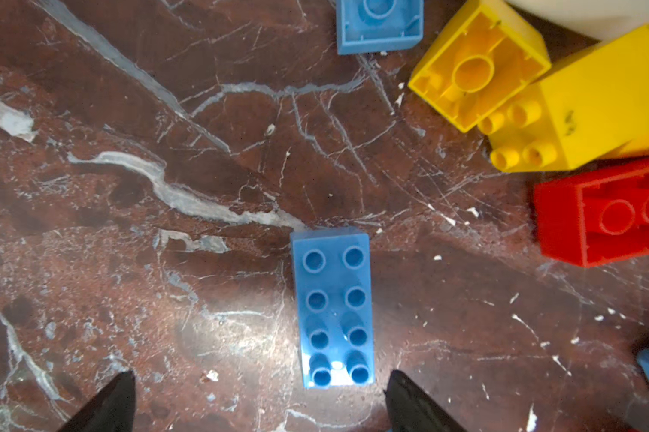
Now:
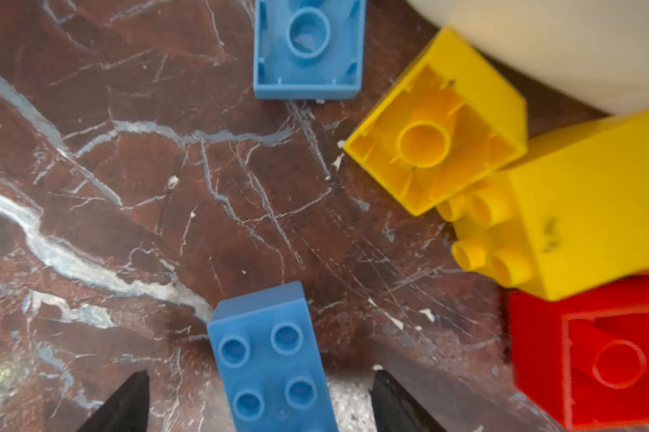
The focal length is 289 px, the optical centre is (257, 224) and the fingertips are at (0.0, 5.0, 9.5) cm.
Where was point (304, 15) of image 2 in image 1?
out of view
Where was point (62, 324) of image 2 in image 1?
[186, 253]
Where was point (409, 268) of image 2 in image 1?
[457, 177]
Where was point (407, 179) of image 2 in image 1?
[455, 105]
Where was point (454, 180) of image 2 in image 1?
[495, 99]
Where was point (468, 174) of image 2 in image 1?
[506, 91]
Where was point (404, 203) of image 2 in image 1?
[456, 123]
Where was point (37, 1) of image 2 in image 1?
out of view
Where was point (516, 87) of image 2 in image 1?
[534, 27]
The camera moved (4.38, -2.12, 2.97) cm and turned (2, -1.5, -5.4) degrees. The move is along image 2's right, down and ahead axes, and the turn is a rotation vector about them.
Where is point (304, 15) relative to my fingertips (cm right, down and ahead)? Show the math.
In image 1: out of view, so can't triangulate
Estimated depth ≈ 8.5 cm
Right of the camera ≈ 1.4 cm
Down from the camera ≈ -5.8 cm
From the fingertips = (right, down, depth) − fingertips = (1.4, -5.8, 8.5) − (0.0, 5.0, 9.5) = (1.4, -10.8, -1.0) cm
Is that point where the fingertips would close? no
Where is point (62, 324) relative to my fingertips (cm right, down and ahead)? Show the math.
In image 1: (186, 253)
Lens distortion: small
Corrected for the turn = (186, 253) rotated by (-2, 1.5, 5.4) degrees = (191, 257)
Parallax in x = 191 − 62 = 129 px
Pixels from centre = 191 − 257 = -66 px
Depth = (focal length × move right − pixels from centre × move ahead) ÷ parallax = (289 × 4.38 − (-66) × 2.97) ÷ 129 = (1265.82 − (-196.02)) ÷ 129 = 1461.84 ÷ 129 = 11.3 cm
Right of the camera ≈ -7.7 cm
Down from the camera ≈ 3.7 cm
From the fingertips = (right, down, depth) − fingertips = (-7.7, 3.7, 11.3) − (0.0, 5.0, 9.5) = (-7.7, -1.3, 1.8) cm
Is that point where the fingertips would close? no
